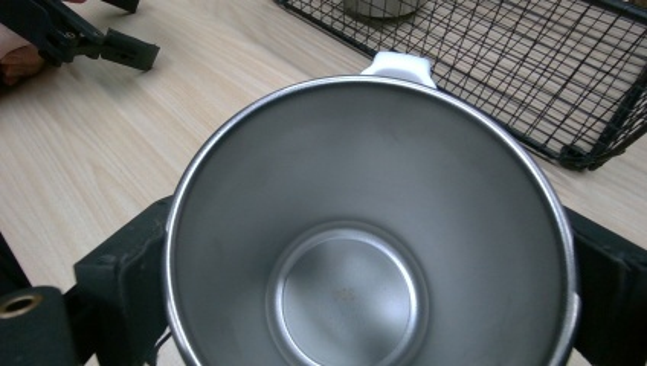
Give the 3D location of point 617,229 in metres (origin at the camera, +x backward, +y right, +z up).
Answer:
(-0.205, 0.183, -0.029)

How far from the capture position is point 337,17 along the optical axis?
1.047ft

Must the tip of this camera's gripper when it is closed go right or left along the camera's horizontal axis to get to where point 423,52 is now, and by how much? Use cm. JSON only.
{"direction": "right", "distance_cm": 8.0}

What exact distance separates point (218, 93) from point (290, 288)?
8.64 inches

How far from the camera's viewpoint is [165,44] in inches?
12.27

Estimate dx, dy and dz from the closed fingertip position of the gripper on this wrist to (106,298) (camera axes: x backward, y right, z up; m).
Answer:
(0.055, -0.047, -0.014)

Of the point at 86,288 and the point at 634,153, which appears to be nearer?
the point at 86,288

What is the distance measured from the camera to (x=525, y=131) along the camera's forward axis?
0.244 meters

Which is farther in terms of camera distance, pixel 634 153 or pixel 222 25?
pixel 222 25

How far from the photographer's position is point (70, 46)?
0.748ft

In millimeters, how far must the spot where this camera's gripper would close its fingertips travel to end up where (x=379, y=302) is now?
33

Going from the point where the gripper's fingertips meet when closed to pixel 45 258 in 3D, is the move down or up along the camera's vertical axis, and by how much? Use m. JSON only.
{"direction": "down", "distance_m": 0.042}

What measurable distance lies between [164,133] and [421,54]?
0.226 meters

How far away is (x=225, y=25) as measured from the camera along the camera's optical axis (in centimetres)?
32.2

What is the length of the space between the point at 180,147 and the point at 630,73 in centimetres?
36.6

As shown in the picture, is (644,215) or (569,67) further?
(569,67)

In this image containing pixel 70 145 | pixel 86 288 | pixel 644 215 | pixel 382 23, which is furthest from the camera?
pixel 382 23

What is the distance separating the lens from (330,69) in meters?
0.285

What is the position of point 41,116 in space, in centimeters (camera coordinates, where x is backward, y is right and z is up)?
(-27.1, -23.1, 5.4)

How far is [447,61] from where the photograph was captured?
0.284 meters

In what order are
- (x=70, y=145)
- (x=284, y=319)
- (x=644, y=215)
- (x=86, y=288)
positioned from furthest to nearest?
(x=70, y=145) > (x=644, y=215) > (x=284, y=319) > (x=86, y=288)

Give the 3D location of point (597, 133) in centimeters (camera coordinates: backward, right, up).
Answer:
(-24.2, 20.2, 3.6)

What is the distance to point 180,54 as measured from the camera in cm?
30.4

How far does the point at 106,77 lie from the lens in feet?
0.958

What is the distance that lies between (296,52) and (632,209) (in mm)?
273

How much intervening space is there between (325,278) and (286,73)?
8.75 inches

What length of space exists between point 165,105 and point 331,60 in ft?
0.478
